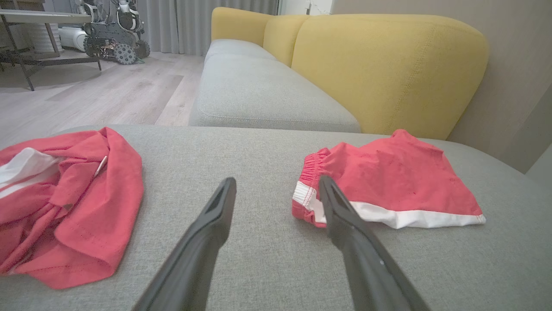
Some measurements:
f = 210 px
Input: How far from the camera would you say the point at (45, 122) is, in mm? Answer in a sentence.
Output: The depth of the point at (45, 122) is 1033 mm.
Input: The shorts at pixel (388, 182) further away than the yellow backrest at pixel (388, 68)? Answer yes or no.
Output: no
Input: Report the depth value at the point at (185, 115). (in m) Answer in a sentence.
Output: From where the picture was taken, the point at (185, 115) is about 1.348 m away.
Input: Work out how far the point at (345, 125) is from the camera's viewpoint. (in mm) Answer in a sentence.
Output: The camera is separated from the point at (345, 125) by 696 mm.
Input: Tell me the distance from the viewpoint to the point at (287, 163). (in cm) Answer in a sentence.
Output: The point at (287, 163) is at a depth of 33.6 cm.
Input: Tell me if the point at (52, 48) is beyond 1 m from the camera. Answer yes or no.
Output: yes
